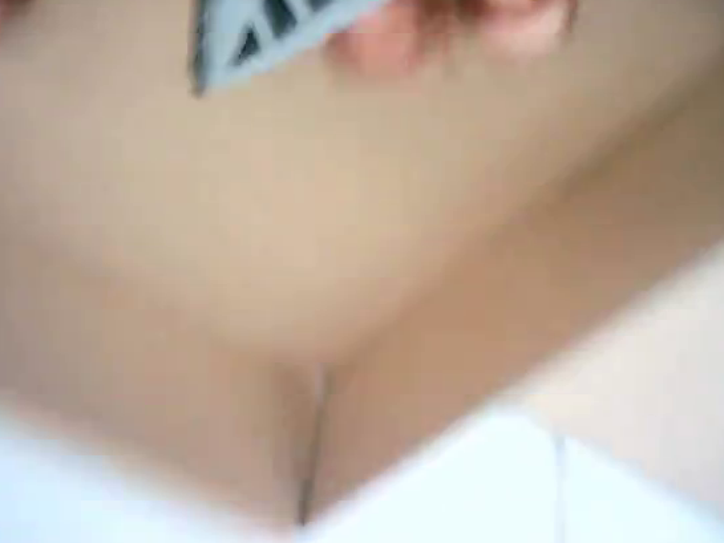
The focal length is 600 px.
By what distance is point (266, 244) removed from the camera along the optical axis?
0.173 metres

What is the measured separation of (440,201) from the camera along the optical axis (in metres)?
0.165

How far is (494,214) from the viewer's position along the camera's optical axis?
6.65 inches

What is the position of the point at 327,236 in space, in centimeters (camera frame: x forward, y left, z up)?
(17.2, 1.0, 1.0)

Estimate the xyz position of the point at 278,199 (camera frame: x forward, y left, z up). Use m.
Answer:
(0.163, 0.023, 0.019)

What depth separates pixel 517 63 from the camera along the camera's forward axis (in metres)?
0.140

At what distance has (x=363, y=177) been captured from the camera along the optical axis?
0.521ft

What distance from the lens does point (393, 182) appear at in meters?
0.160

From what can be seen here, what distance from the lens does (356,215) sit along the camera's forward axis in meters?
0.167

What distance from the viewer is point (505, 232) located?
172mm
